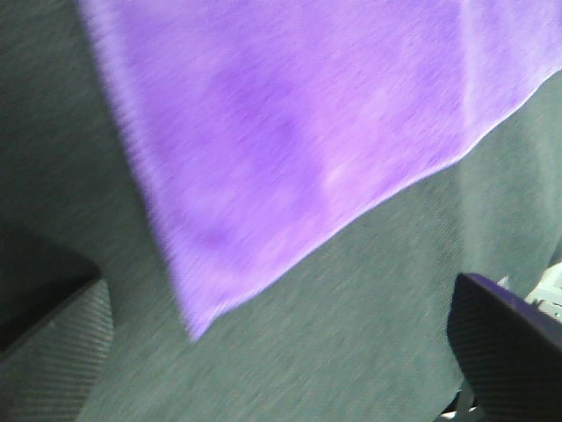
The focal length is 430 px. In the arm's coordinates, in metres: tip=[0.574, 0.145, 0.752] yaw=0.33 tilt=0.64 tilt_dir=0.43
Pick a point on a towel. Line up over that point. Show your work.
Towel: at (290, 132)
Going straight down, the gripper lands at: (218, 260)
Gap right in the image ≈ 0.031 m
Gap up in the image ≈ 0.040 m
Image right, in the arm's axes = (cos(yaw), sin(yaw)) = (cos(0.33), sin(0.33)) = (0.946, 0.324)
Image up, in the arm's axes = (-sin(yaw), cos(yaw)) = (-0.324, 0.946)
Move = gap right * image right + gap up * image up = 0.031 * (0.946, 0.324) + 0.040 * (-0.324, 0.946) = (0.016, 0.048) m
Goal = tip + move = (0.574, 0.145) + (0.016, 0.048) = (0.590, 0.193) m
Distance to move = sqrt(0.016^2 + 0.048^2) = 0.051 m
Lined up before the move (within 0.02 m)? 0.051 >= 0.02, so no
